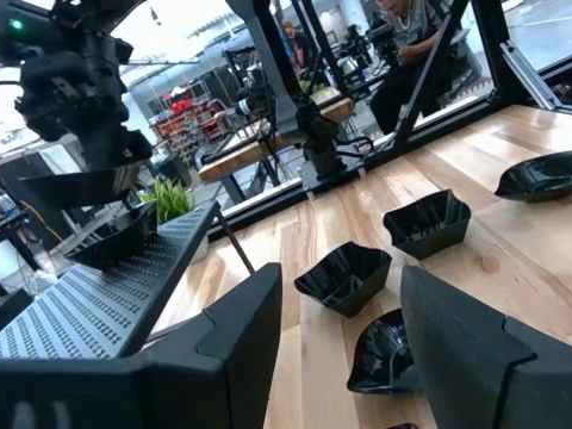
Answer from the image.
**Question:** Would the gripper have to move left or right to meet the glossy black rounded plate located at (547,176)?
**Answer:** right

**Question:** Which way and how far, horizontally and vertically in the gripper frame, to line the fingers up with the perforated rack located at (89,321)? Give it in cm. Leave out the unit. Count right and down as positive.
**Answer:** [-20.0, 13.7]

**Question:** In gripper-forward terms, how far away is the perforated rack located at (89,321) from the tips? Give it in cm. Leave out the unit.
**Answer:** 17.7

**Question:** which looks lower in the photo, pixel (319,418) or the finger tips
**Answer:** pixel (319,418)

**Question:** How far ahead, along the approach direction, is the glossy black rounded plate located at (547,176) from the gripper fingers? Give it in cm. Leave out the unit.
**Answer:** 31.1

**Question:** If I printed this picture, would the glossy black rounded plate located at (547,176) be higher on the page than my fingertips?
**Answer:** yes

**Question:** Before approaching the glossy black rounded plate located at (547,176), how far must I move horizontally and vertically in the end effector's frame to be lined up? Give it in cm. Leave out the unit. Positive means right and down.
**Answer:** [24.3, 4.5]

